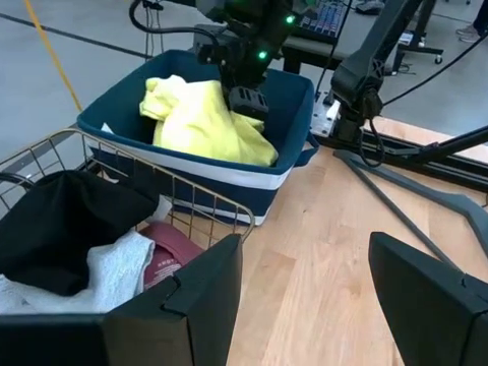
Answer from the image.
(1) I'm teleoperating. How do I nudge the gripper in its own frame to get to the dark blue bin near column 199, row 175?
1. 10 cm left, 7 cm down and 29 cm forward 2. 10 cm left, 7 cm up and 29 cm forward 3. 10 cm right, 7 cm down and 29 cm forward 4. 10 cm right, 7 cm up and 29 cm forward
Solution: 1
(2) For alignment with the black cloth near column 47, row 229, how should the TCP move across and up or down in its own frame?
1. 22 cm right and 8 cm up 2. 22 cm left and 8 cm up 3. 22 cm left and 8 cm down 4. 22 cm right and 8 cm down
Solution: 3
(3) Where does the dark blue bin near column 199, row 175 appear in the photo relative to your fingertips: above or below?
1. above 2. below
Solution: 1
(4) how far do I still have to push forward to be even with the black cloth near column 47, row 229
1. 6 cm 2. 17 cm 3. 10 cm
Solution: 2
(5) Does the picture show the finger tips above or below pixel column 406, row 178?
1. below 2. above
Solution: 1
